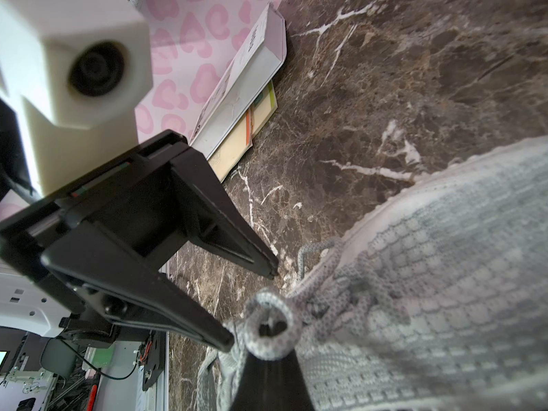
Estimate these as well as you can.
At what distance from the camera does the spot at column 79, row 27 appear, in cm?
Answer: Roughly 6 centimeters
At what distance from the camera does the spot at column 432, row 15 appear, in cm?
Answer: Roughly 19 centimeters
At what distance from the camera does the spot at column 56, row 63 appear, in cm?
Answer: Roughly 6 centimeters
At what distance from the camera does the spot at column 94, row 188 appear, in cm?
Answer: Roughly 10 centimeters
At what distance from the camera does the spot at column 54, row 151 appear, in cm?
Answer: Roughly 9 centimeters
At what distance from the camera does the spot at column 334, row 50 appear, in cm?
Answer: Roughly 28 centimeters
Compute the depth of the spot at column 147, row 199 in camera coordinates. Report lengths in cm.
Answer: Roughly 12 centimeters
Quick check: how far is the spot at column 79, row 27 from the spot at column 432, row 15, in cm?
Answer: Roughly 24 centimeters
